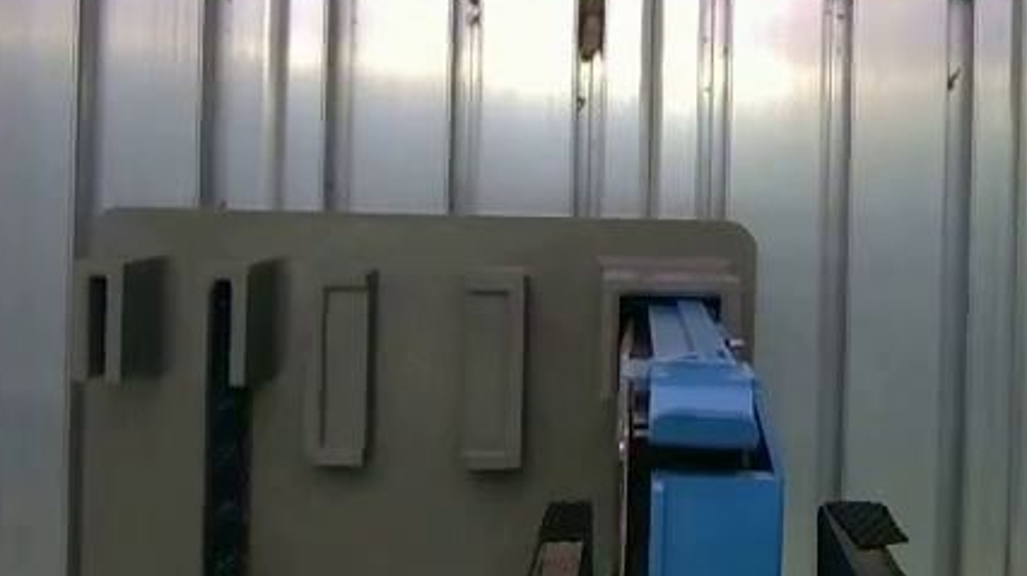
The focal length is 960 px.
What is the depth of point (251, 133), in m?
0.30
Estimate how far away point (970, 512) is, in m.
0.31
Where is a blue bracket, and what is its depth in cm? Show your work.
Pixel: (719, 485)
Opposite edges: (651, 478), (780, 467)
Apparent size = sqrt((780 - 651)**2 + (478 - 467)**2) = 129 px
True size ~ 2.1 cm
Distance from the camera = focal length * true size / apparent size = 960 * 2.1 / 129 = 15.6 cm
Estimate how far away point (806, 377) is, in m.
0.31
